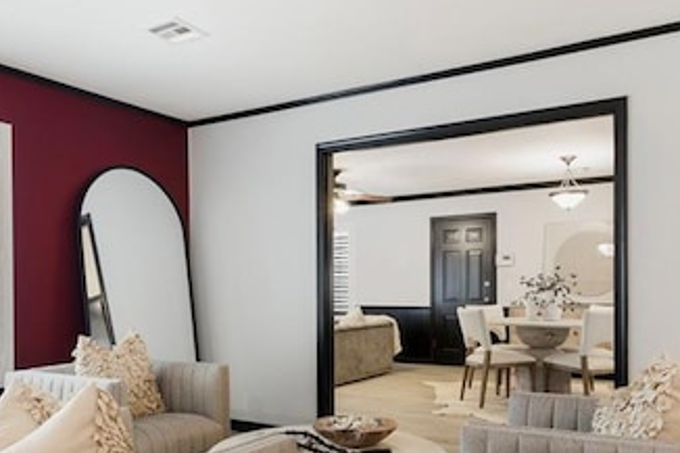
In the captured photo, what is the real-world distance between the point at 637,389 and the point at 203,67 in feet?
10.1

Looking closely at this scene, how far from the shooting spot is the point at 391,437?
9.74ft

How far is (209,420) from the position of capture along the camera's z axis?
132 inches

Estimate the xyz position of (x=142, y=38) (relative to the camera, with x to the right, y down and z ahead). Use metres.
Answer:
(-1.08, -1.01, 3.52)

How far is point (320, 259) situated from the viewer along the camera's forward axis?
15.2 feet

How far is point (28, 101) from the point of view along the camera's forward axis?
404cm

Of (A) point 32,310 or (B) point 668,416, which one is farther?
(A) point 32,310

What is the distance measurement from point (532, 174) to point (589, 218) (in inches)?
41.0

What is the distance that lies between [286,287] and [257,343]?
20.3 inches

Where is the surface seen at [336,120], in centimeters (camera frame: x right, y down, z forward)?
(-3, -74, 461)

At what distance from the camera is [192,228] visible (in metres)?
5.25

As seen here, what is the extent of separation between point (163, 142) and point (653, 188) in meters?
3.50

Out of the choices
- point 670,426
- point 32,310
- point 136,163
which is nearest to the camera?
point 670,426

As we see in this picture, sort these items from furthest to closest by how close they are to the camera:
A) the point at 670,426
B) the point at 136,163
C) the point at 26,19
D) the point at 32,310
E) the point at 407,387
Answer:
the point at 407,387 → the point at 136,163 → the point at 32,310 → the point at 26,19 → the point at 670,426

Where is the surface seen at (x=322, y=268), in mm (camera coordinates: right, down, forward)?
(-136, 317, 4610)

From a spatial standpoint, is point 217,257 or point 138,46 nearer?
point 138,46

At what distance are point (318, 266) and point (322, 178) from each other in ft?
2.09

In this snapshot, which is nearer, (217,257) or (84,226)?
(84,226)

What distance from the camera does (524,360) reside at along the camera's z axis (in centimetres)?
582

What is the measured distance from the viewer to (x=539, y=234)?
8.63 m

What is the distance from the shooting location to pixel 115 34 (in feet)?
11.4

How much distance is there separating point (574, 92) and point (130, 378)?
2.98m

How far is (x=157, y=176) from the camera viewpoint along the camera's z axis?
4.99 meters
